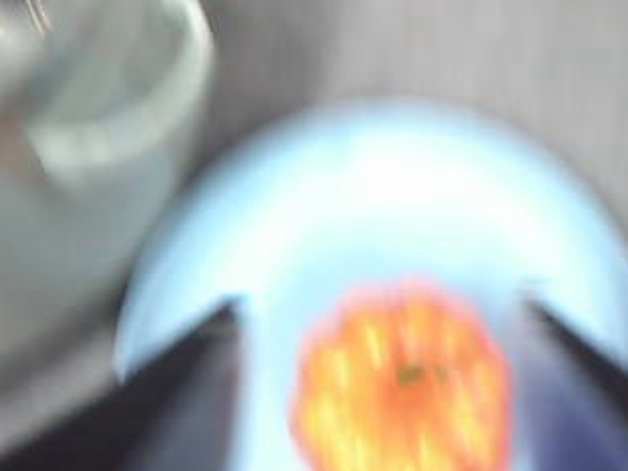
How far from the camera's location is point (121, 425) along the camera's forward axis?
0.306 feet

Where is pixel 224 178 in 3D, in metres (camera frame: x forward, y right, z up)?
(0.376, -0.037, 0.024)

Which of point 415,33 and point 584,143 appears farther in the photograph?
point 415,33

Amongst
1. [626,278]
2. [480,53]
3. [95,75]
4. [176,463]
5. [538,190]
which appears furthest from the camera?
[480,53]

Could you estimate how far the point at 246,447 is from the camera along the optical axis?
358 mm

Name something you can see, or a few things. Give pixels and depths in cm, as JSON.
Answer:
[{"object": "pumpkin", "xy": [405, 405], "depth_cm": 29.9}]

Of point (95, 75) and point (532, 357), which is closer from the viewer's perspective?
point (532, 357)

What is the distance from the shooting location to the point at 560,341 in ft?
0.369

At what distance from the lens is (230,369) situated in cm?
11.6

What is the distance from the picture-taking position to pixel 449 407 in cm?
29.8

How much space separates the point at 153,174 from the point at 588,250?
0.561 ft

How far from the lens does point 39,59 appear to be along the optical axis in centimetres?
27.2

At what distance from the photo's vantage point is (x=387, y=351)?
30.6 cm

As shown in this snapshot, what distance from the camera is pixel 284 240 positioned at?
0.385m

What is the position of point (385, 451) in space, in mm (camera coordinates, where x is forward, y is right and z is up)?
(296, 23, -68)

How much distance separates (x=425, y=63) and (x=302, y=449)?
0.193m

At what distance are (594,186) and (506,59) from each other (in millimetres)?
75

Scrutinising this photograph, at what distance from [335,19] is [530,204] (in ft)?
0.453
